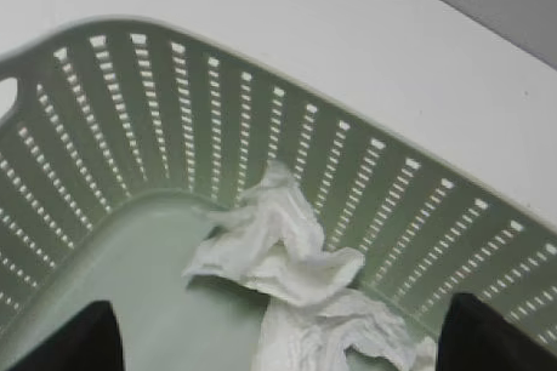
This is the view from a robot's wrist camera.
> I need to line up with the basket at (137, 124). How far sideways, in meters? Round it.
left by 0.05 m
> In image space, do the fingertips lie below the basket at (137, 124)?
yes
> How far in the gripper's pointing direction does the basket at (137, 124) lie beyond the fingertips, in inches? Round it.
about 4 in
